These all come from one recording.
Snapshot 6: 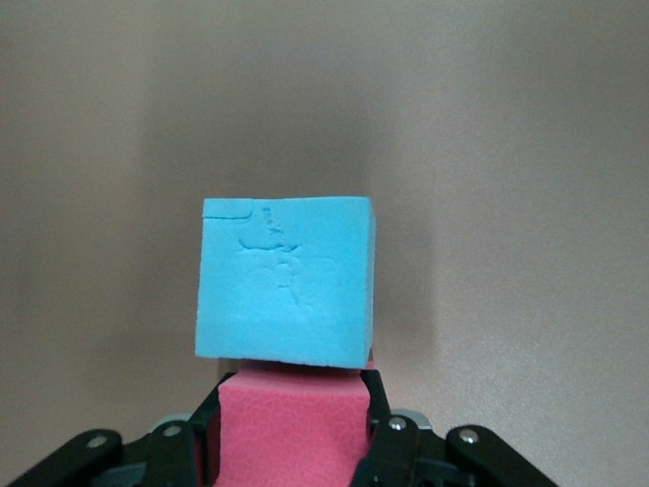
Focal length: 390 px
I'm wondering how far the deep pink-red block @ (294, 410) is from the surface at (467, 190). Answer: Just about 12.5 centimeters.
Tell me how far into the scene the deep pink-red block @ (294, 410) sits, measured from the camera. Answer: Around 12.6 centimeters.
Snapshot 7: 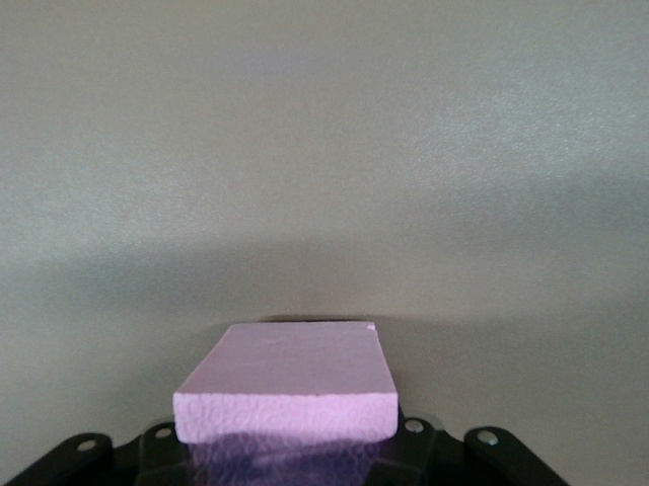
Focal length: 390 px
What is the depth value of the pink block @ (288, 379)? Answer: 11.3 centimeters, roughly.
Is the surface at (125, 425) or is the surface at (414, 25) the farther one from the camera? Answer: It would be the surface at (125, 425).
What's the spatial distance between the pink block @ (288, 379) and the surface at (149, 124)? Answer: I'd say 13.1 centimeters.
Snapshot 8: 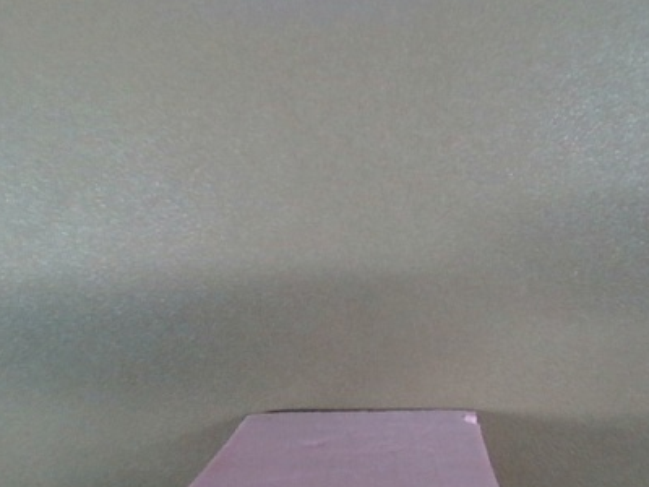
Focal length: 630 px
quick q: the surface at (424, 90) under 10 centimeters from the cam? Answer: no
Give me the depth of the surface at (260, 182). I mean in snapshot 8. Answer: The camera is 16.6 centimeters from the surface at (260, 182).
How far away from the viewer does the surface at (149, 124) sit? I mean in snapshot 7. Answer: Roughly 17.4 centimeters from the viewpoint.
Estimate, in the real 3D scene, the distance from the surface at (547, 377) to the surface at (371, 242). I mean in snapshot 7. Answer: Roughly 9.9 centimeters.
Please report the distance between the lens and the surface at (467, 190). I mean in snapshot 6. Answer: 18.5 centimeters or so.
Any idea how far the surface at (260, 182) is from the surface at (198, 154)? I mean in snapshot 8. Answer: Somewhere around 1.8 centimeters.
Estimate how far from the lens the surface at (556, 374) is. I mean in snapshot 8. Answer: Maybe 15.4 centimeters.
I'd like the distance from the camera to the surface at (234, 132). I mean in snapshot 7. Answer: That's 17.2 centimeters.
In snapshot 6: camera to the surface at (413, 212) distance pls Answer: Its depth is about 18.9 centimeters.
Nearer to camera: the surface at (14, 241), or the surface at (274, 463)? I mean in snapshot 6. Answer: The surface at (274, 463) is in front.
